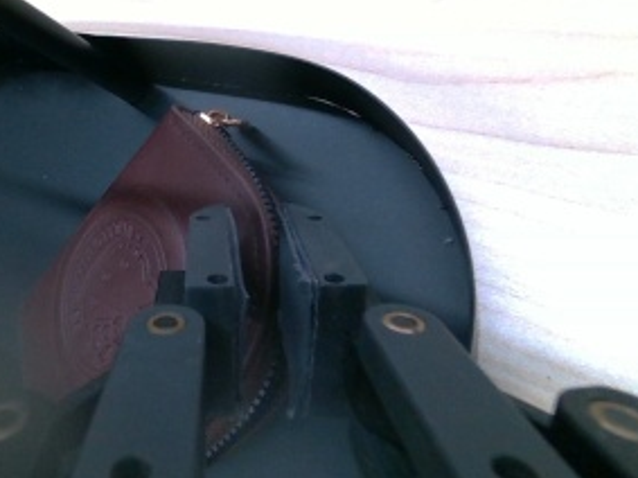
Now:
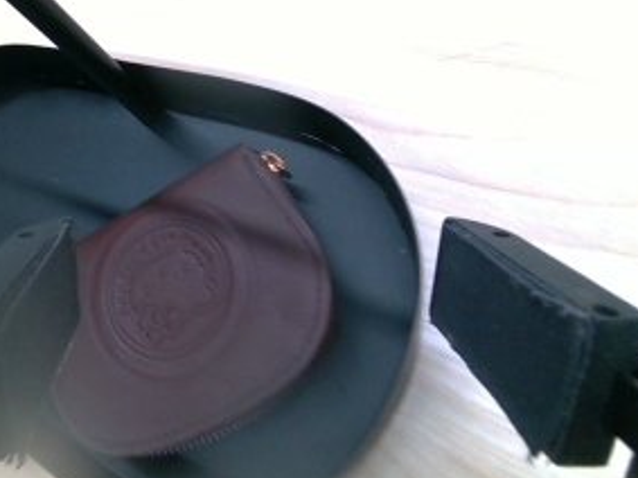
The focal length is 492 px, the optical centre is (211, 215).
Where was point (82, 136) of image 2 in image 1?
[66, 124]
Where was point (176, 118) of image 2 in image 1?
[166, 93]
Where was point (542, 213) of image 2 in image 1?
[637, 175]
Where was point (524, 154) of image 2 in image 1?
[607, 96]
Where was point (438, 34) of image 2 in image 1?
out of view
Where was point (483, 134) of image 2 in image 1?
[547, 74]
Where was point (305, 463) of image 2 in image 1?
out of view
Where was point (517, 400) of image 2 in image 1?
on the gripper
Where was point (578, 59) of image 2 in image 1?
out of view
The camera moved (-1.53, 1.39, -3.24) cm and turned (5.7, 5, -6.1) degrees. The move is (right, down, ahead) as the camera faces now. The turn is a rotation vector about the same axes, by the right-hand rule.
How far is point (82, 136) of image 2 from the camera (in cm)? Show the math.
Match in image 1: (66, 124)
Lens distortion: small
Without the rotation = (66, 124) rotated by (-5.7, -5, 6.1) degrees = (29, 155)
Parallax in x = 29 - 82 = -53 px
Pixels from centre = 29 - 211 = -182 px
Depth = (focal length · move right - pixels from centre · move ahead) / parallax = (492 · (-1.53) - (-182) · (-3.24)) / (-53) = (-752.76 - 589.68) / (-53) = -1342.44 / (-53) = 25.3 cm
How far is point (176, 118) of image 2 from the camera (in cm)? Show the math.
Match in image 1: (166, 93)
Lens distortion: small
Without the rotation = (166, 93) rotated by (-5.7, -5, 6.1) degrees = (134, 137)
Parallax in x = 134 - 176 = -42 px
Pixels from centre = 134 - 211 = -77 px
Depth = (focal length · move right - pixels from centre · move ahead) / parallax = (492 · (-1.53) - (-77) · (-3.24)) / (-42) = (-752.76 - 249.48) / (-42) = -1002.24 / (-42) = 23.9 cm
